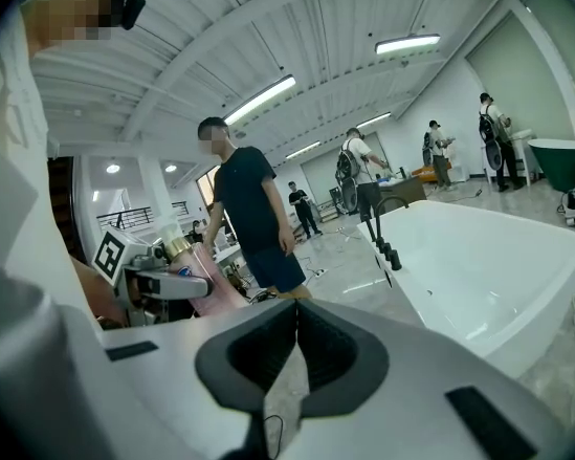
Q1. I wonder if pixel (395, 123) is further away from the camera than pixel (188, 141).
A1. Yes.

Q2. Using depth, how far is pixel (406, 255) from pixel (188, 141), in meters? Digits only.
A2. 3.78

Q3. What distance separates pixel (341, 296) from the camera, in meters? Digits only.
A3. 1.48

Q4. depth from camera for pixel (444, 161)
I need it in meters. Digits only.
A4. 2.44

